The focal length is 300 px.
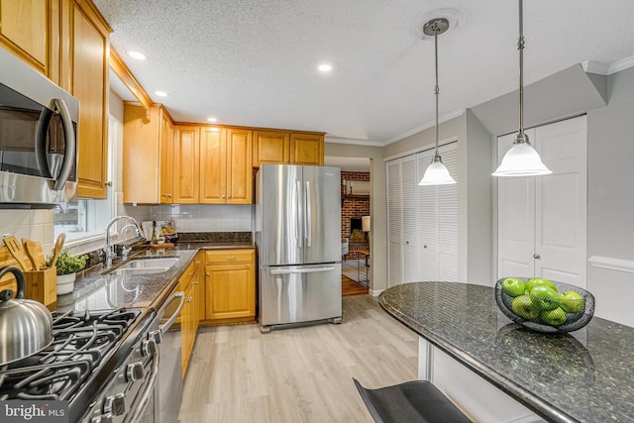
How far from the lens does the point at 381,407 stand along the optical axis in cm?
102

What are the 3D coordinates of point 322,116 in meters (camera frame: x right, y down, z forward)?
(0.06, -1.03, 3.24)

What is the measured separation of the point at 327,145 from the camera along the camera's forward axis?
14.1 feet

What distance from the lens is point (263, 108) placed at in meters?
3.00

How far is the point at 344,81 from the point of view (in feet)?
7.76

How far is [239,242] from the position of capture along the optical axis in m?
3.92

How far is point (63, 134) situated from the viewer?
3.48ft

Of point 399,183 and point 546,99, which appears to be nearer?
point 546,99

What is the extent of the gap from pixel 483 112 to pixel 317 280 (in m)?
2.44

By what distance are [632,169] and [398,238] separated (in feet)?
8.45

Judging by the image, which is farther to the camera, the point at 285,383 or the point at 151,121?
the point at 151,121

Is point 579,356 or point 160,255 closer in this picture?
point 579,356

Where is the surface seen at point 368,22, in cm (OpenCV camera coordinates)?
(27, -102, 161)

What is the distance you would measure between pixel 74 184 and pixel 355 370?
2.30 metres

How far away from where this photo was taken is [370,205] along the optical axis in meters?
4.62

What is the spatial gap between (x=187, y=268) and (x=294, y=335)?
1.41 m

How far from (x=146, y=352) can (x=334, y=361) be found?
1.82 m

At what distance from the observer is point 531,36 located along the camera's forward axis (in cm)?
174

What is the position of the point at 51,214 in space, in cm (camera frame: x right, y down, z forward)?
(-146, 2, 164)

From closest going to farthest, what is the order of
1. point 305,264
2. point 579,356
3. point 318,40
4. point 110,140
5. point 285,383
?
point 579,356, point 318,40, point 285,383, point 110,140, point 305,264

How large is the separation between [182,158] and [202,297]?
1615mm

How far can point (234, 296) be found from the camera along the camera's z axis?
3.38m

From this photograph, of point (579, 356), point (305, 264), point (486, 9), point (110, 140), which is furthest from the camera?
point (305, 264)
